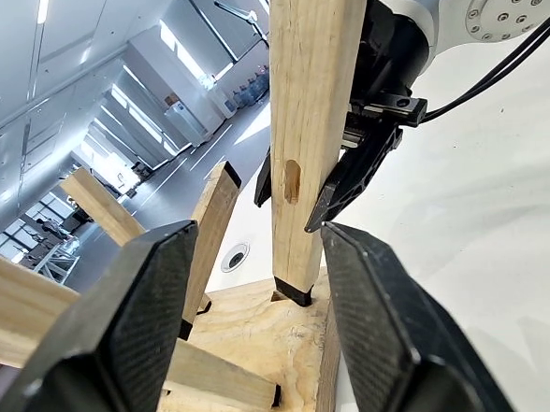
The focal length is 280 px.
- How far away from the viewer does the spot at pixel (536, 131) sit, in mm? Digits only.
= 269
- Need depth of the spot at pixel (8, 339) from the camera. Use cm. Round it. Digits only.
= 9
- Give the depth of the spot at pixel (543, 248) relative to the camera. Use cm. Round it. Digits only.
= 19
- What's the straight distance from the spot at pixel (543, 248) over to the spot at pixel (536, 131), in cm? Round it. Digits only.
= 14
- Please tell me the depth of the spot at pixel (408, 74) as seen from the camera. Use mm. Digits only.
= 186
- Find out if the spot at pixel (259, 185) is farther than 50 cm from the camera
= no
